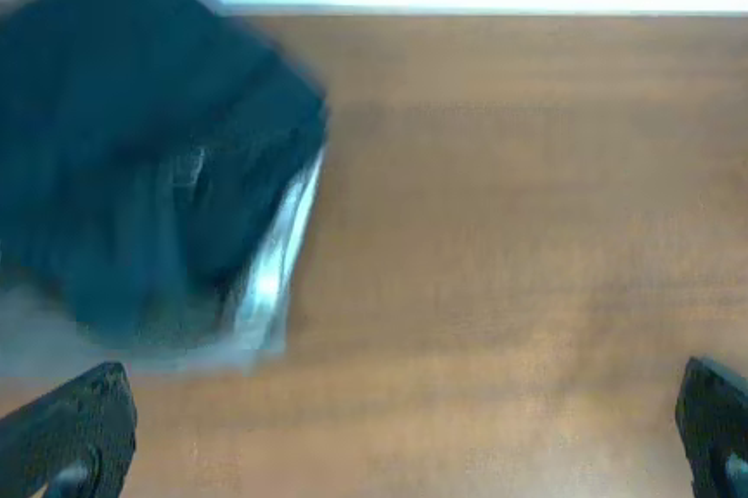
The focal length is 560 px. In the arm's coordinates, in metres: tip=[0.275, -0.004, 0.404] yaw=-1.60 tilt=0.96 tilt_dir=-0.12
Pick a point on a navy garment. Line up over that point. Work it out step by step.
Navy garment: at (115, 121)
Where the gripper would land: (341, 473)
Error right in the picture: about -0.177 m
Error up in the picture: about 0.214 m
Picture right, in the arm's axes = (cos(yaw), sin(yaw)) = (cos(-1.60), sin(-1.60)) = (-0.029, -1.000)
Picture up, in the arm's axes = (-sin(yaw), cos(yaw)) = (1.000, -0.029)
Move = error right * picture right + error up * picture up = -0.177 * (-0.029, -1.000) + 0.214 * (1.000, -0.029) = (0.219, 0.171) m
Goal = tip + move = (0.275, -0.004) + (0.219, 0.171) = (0.494, 0.167) m
Distance to move = sqrt(0.219^2 + 0.171^2) = 0.278 m
Lined up already (within 0.02 m)? 0.278 >= 0.02, so no
